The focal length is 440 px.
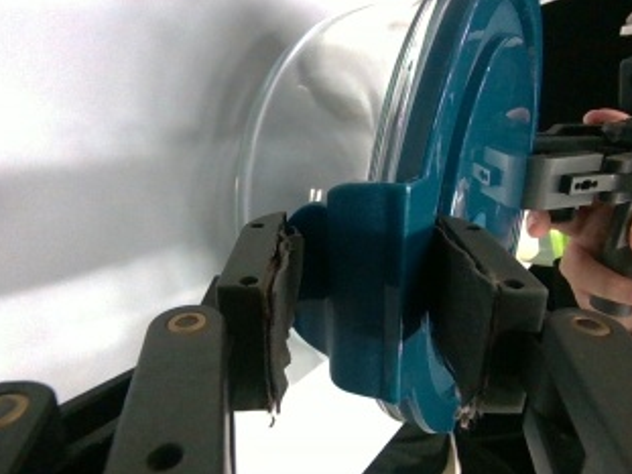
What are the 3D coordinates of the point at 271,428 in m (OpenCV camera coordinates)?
(-0.017, 0.074, 0.171)

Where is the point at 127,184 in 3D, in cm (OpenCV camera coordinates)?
(-5.7, -1.6, 13.3)

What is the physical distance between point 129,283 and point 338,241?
0.236ft

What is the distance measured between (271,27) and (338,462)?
200 millimetres

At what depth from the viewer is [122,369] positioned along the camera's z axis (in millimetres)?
129

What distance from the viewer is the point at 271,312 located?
76mm

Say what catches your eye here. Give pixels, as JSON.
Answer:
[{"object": "clear bowl", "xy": [318, 116]}]

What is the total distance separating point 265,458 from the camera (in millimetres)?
170

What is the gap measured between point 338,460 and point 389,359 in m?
0.137

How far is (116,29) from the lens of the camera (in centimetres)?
13.4

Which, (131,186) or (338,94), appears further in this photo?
(338,94)

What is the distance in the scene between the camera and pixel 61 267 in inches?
4.62

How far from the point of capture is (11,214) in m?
0.109

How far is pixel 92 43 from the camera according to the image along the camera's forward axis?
12.7cm

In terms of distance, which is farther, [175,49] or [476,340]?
[175,49]

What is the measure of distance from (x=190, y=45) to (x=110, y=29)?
2.9 centimetres

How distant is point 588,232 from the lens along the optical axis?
0.871ft

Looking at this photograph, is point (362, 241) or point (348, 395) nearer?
point (362, 241)
